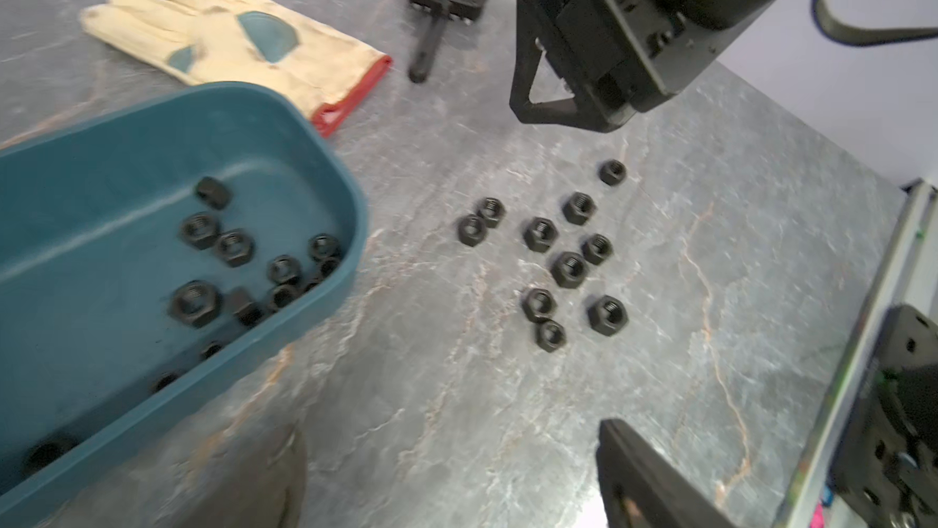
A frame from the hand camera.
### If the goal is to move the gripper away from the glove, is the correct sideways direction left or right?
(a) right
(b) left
(a)

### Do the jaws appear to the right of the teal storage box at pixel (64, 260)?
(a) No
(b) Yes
(b)

